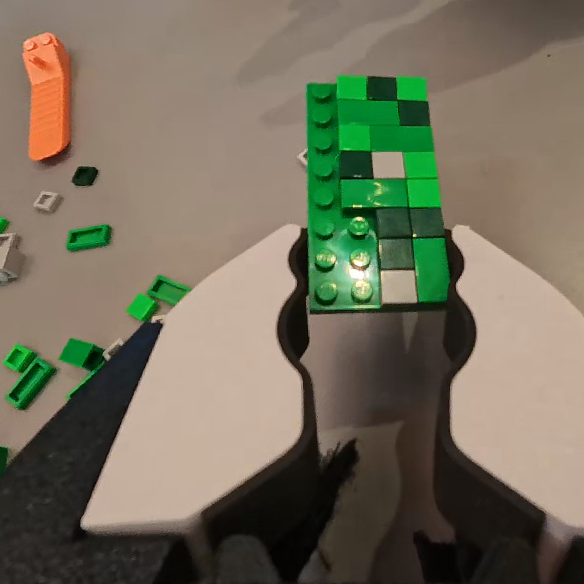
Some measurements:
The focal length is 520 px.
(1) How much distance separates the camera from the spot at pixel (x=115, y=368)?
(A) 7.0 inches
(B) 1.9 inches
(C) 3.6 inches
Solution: C
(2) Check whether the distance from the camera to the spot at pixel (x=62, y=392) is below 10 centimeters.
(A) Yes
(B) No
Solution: B
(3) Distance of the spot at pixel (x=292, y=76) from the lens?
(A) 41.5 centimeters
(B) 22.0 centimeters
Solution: B
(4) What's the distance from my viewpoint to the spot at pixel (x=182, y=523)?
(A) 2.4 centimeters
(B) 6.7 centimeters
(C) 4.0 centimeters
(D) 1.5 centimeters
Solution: B
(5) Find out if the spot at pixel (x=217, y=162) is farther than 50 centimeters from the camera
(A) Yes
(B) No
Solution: B
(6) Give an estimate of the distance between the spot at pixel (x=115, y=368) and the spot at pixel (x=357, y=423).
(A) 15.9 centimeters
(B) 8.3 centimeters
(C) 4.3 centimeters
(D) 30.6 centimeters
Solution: B
